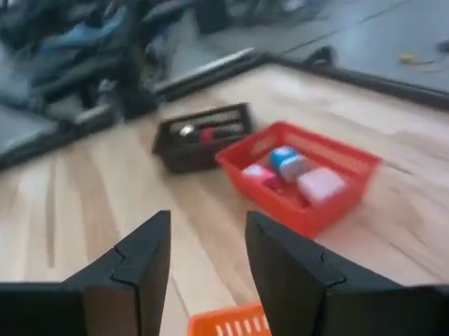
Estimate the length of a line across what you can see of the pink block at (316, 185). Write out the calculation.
Real span ≈ 4.5 cm
Opposite edges: (304, 194), (337, 173)
Apparent span = sqrt((337 - 304)^2 + (194 - 173)^2) = 39 px
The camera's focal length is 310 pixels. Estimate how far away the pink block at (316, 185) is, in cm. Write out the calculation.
Distance from the camera = focal length * real span / apparent span = 310 * 4.5 / 39 = 35.8 cm
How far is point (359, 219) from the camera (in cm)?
32.7
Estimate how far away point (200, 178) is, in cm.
46.6
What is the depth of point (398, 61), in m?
2.497
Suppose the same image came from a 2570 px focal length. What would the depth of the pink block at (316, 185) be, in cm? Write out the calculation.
Distance from the camera = focal length * real span / apparent span = 2570 * 4.5 / 39 = 296.5 cm
